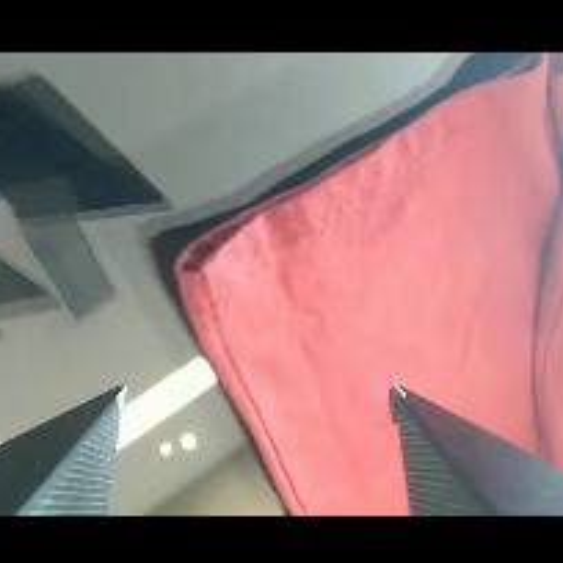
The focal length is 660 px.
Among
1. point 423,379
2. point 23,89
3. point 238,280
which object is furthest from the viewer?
point 423,379

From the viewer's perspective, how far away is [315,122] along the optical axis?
0.207m

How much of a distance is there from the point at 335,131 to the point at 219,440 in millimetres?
118

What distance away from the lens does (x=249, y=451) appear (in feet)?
0.846

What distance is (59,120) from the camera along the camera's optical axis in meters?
0.160

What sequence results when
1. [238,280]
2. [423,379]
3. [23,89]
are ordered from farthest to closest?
[423,379], [238,280], [23,89]

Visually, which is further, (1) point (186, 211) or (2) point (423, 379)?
(2) point (423, 379)

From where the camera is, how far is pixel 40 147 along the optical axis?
0.160 meters

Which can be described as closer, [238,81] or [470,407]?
[238,81]

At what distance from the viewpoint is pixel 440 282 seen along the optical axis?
0.281 metres

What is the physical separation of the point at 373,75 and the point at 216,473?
15.4cm

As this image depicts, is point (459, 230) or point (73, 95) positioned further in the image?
point (459, 230)

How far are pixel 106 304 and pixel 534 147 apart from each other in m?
0.190

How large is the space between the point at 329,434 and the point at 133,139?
0.159 m

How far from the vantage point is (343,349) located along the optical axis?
0.858ft

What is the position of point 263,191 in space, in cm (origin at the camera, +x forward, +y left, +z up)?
(20.6, 0.6, 2.8)

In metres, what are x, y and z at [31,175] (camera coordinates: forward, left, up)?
(0.161, 0.061, 0.026)

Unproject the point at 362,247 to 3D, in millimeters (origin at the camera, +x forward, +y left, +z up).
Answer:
(243, -29, 13)

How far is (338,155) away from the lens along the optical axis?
0.717 feet

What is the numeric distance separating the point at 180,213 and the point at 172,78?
0.125 feet

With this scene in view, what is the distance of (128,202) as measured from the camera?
0.181 metres

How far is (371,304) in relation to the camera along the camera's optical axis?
260 mm
